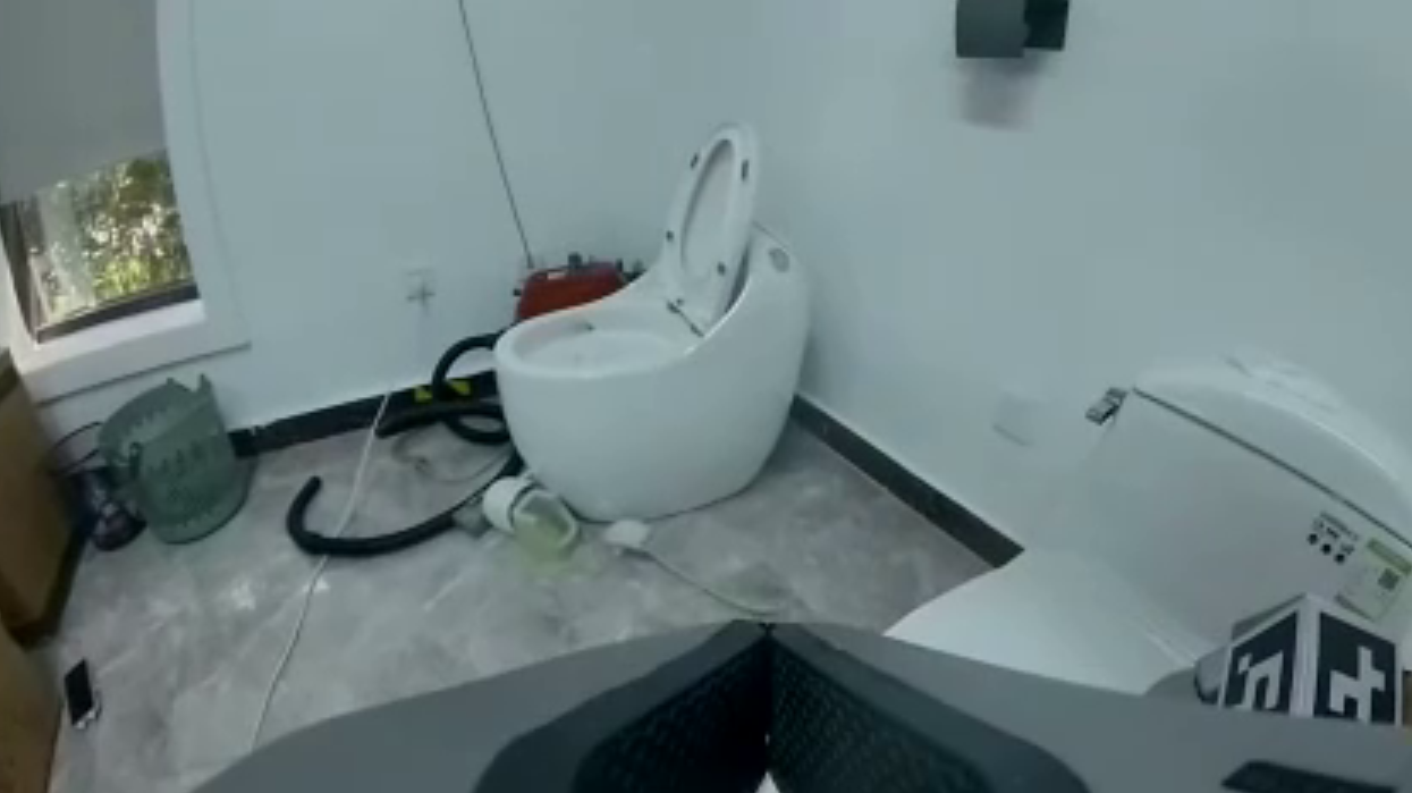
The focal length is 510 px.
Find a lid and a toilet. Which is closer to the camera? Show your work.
Lid: pixel (702, 229), depth ≈ 116.7 cm
Toilet: pixel (648, 396), depth ≈ 96.1 cm
Compare the depths: 96.1 < 116.7
Closer: toilet
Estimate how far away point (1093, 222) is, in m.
0.766
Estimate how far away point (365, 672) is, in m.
0.703
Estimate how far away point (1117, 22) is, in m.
0.632
